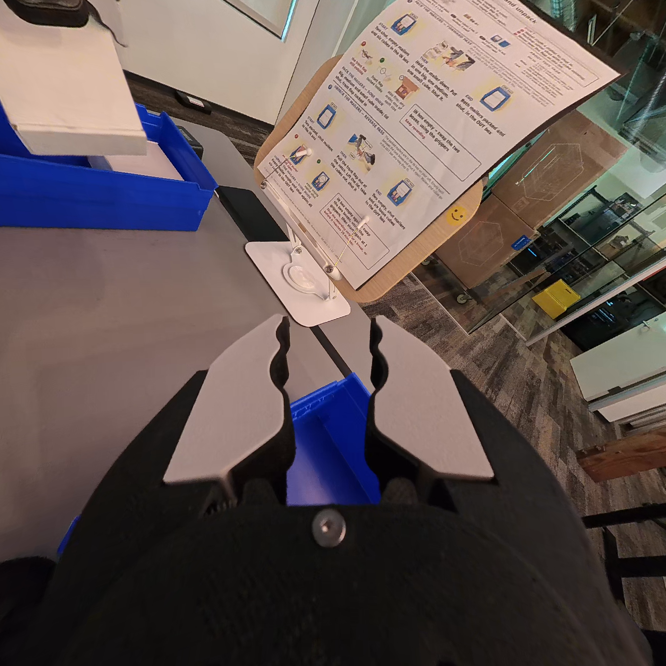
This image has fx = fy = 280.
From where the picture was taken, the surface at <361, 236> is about 41.3 cm away.
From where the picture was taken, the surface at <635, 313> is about 391.2 cm away.
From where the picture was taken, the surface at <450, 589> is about 4.3 cm away.
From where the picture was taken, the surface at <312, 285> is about 59.1 cm away.
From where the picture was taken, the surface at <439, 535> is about 4.9 cm away.
